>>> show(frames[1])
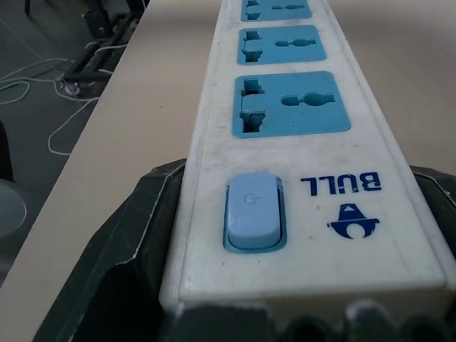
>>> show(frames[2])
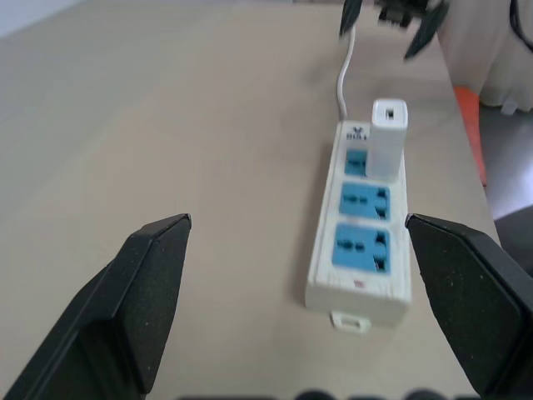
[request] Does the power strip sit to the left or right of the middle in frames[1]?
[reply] right
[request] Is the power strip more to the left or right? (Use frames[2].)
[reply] right
